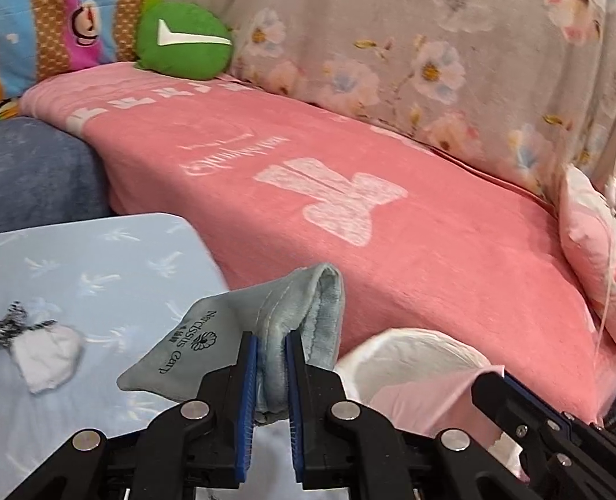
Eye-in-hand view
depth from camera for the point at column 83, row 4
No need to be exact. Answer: 70 cm
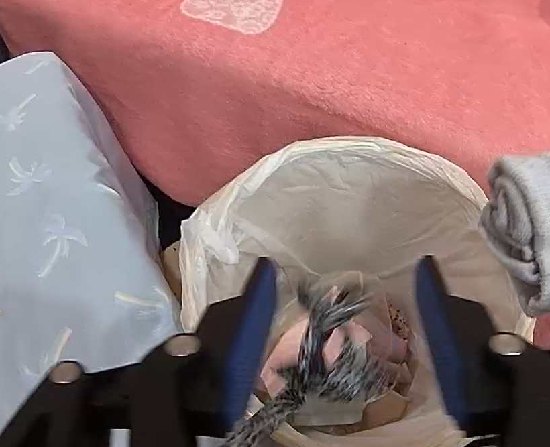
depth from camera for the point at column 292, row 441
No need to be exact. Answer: 20 cm
